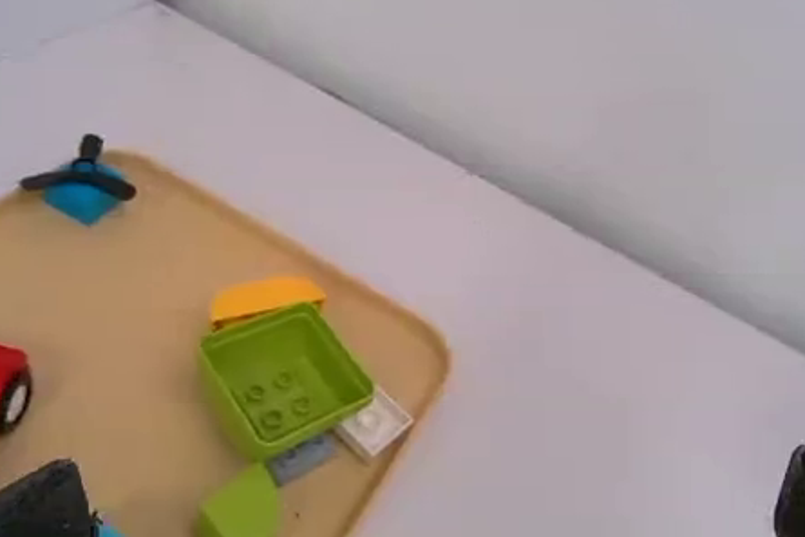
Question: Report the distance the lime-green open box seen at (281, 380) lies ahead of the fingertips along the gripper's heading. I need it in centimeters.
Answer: 21.0 centimeters

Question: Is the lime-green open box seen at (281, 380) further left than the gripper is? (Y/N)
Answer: Y

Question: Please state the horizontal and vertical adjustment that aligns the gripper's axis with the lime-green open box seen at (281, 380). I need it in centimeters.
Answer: left 7.4 centimeters, then down 14.4 centimeters

